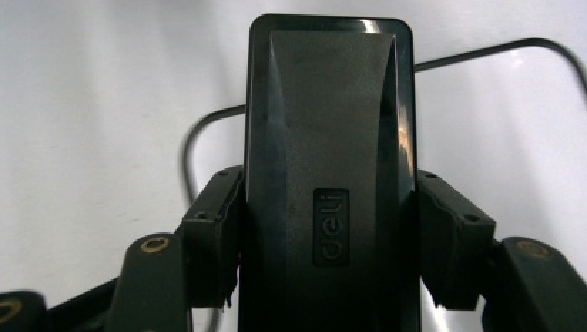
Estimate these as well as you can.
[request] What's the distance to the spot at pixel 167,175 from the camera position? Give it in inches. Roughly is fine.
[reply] ~5 inches
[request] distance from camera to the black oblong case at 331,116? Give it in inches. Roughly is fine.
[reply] ~3 inches
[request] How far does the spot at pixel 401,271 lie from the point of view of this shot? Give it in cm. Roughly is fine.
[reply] ~7 centimetres
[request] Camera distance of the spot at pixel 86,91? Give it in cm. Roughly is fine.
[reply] ~12 centimetres
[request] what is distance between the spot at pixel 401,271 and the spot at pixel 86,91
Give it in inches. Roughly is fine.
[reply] ~5 inches
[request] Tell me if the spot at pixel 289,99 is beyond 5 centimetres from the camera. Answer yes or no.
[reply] yes
